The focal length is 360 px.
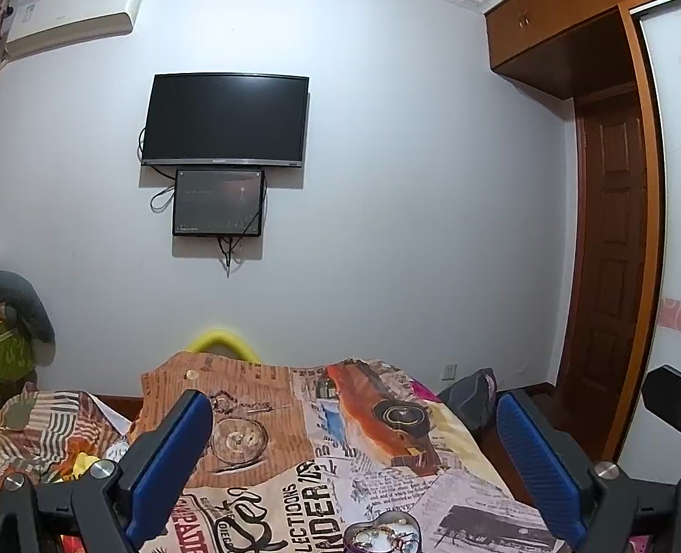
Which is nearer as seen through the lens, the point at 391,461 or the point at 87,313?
the point at 391,461

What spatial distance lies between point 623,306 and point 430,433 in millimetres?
1540

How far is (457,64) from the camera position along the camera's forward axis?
171.3cm

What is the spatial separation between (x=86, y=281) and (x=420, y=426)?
1.532m

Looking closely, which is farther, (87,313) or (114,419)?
(87,313)

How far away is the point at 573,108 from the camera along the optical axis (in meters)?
1.838

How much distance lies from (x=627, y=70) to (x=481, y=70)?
875 millimetres

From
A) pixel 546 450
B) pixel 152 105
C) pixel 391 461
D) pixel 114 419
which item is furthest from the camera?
pixel 152 105

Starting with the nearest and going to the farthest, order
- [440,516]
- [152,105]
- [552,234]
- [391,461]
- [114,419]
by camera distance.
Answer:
[440,516] < [391,461] < [114,419] < [152,105] < [552,234]

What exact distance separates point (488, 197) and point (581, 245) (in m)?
0.718

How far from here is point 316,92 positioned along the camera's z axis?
1562 mm

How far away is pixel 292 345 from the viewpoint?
5.501 ft

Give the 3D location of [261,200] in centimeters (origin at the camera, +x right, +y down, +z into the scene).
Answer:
(-33.6, -32.3, 149.1)

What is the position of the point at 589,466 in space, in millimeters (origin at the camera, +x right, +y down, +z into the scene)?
(64, 48, 67)

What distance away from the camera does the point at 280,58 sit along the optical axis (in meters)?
1.497

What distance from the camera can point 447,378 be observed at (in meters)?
1.928

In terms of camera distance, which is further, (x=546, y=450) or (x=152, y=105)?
(x=152, y=105)

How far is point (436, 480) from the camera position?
0.514 m

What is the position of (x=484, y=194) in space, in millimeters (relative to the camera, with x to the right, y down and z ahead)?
(781, -457, 1836)

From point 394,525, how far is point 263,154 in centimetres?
142.7

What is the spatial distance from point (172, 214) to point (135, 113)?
1.814 ft

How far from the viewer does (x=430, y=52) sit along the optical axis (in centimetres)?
166.8

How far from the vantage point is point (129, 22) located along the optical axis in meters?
1.212
